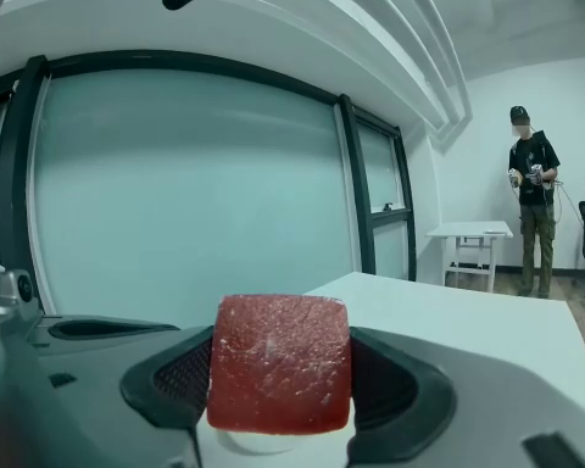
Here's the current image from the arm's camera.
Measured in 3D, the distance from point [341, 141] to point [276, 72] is 60 centimetres.
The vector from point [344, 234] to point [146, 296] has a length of 113 centimetres.
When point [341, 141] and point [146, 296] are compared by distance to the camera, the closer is point [146, 296].
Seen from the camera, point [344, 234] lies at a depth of 121 centimetres.
